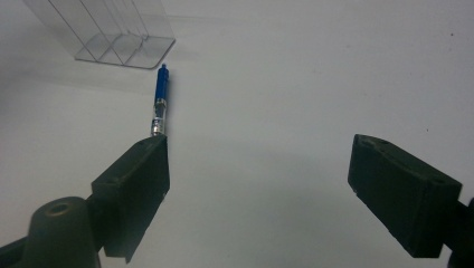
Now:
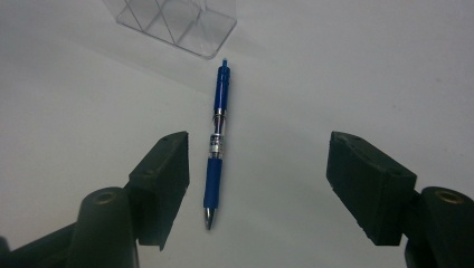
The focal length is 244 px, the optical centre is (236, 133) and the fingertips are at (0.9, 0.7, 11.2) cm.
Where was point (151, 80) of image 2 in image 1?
[103, 95]
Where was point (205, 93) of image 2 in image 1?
[150, 95]
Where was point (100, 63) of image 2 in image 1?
[58, 91]
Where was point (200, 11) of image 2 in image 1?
[143, 40]
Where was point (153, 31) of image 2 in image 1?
[105, 60]
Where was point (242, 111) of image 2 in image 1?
[184, 106]
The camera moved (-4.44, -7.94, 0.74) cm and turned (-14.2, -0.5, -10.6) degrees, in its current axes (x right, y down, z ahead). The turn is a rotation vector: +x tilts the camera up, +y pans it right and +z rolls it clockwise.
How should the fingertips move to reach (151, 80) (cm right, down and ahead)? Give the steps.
In image 1: (103, 95)
Lens distortion: small
With the camera's turn undone = (103, 95) rotated by (14.2, 0.5, 10.6) degrees = (110, 3)
Shift in y = 3 - 80 = -77 px
Pixels from centre = 3 - 133 = -130 px
Depth = (focal length * move down - pixels from centre * move ahead) / shift = (244 * (-7.94) - (-130) * 0.74) / (-77) = (-1937.36 - (-96.2)) / (-77) = -1841.16 / (-77) = 23.9 cm
Right of the camera = (x - centre x) * depth / focal length = (151 - 236) * 23.9 / 244 = -8.3 cm
Down from the camera = (y - centre y) * depth / focal length = (80 - 133) * 23.9 / 244 = -5.2 cm
From the fingertips = (right, down, depth) - fingertips = (-8.3, -5.2, 23.9) - (0.9, 0.7, 11.2) = (-9.2, -5.9, 12.7) cm
Would the fingertips close on that exact spot? no
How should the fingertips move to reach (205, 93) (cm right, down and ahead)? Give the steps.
In image 1: (150, 95)
Lens distortion: small
With the camera's turn undone = (150, 95) rotated by (14.2, 0.5, 10.6) degrees = (160, 13)
Shift in y = 13 - 93 = -80 px
Pixels from centre = 13 - 133 = -120 px
Depth = (focal length * move down - pixels from centre * move ahead) / shift = (244 * (-7.94) - (-120) * 0.74) / (-80) = (-1937.36 - (-88.8)) / (-80) = -1848.56 / (-80) = 23.1 cm
Right of the camera = (x - centre x) * depth / focal length = (205 - 236) * 23.1 / 244 = -2.9 cm
Down from the camera = (y - centre y) * depth / focal length = (93 - 133) * 23.1 / 244 = -3.8 cm
From the fingertips = (right, down, depth) - fingertips = (-2.9, -3.8, 23.1) - (0.9, 0.7, 11.2) = (-3.8, -4.5, 11.9) cm
Would the fingertips close on that exact spot? no
